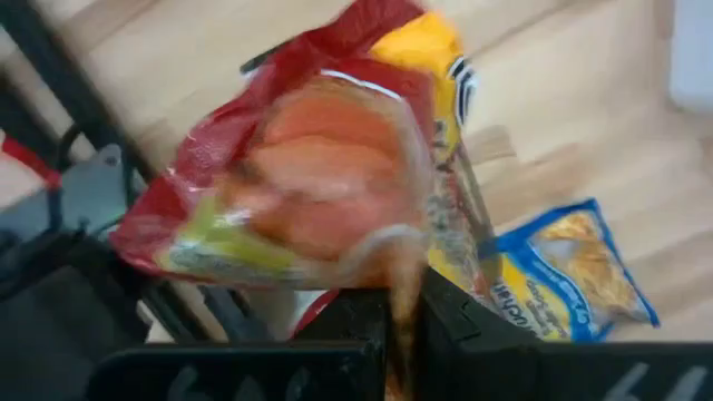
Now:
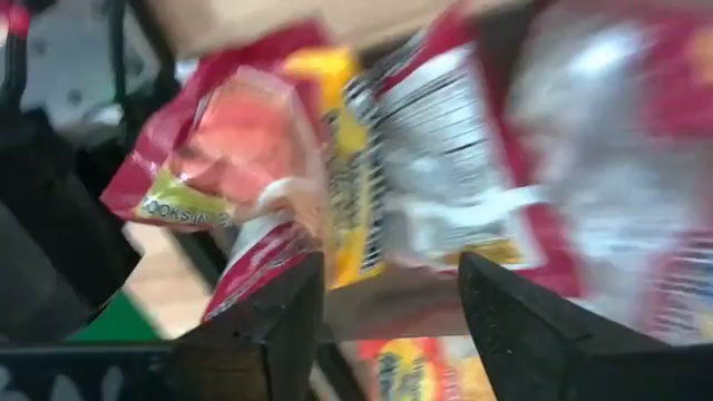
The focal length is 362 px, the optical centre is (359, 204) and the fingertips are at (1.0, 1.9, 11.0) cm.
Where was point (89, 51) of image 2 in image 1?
[100, 190]
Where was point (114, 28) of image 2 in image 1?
[124, 172]
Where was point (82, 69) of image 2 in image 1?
[94, 202]
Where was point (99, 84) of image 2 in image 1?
[108, 208]
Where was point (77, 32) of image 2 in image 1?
[91, 179]
